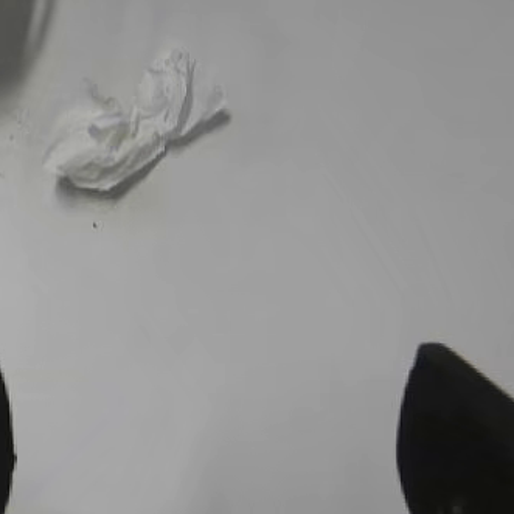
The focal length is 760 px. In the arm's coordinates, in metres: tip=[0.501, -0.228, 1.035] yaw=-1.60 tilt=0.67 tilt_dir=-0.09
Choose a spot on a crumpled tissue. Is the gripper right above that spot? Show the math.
Crumpled tissue: pixel (137, 125)
Spot straight below the gripper: (177, 433)
Error right in the image: about -0.021 m
Error up in the image: about 0.151 m
Image right, in the arm's axes = (cos(yaw), sin(yaw)) = (cos(-1.60), sin(-1.60)) = (-0.029, -1.000)
Image up, in the arm's axes = (-sin(yaw), cos(yaw)) = (1.000, -0.029)
Move = error right * image right + error up * image up = -0.021 * (-0.029, -1.000) + 0.151 * (1.000, -0.029) = (0.152, 0.017) m
New position = tip + move = (0.501, -0.228) + (0.152, 0.017) = (0.653, -0.211) m
Distance to move = sqrt(0.152^2 + 0.017^2) = 0.153 m
Lined up (within 0.02 m)? 0.153 >= 0.02, so no
